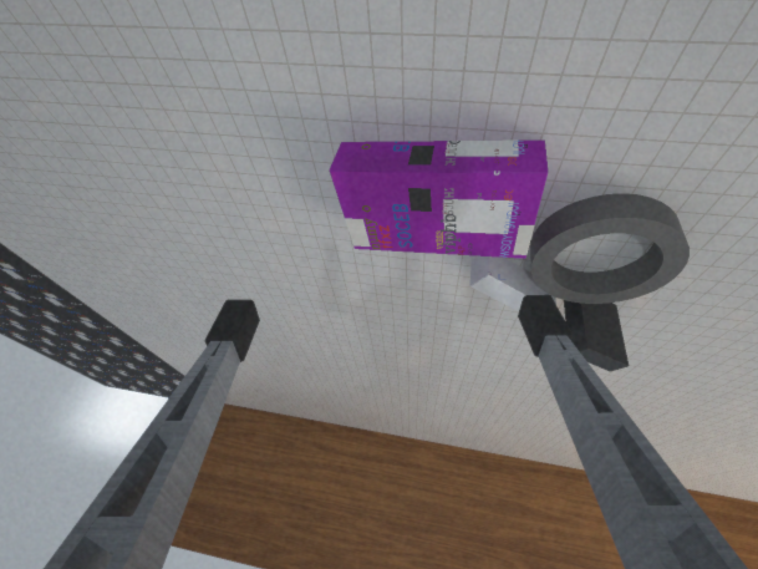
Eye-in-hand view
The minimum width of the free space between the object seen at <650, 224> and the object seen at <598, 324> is 0.007 m.
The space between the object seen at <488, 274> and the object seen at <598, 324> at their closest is 0.016 m.
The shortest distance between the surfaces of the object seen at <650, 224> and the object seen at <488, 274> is 0.009 m.
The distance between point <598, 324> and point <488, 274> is 0.116 m.
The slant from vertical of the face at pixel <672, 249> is 90 deg.
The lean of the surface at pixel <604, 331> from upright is 0 deg.
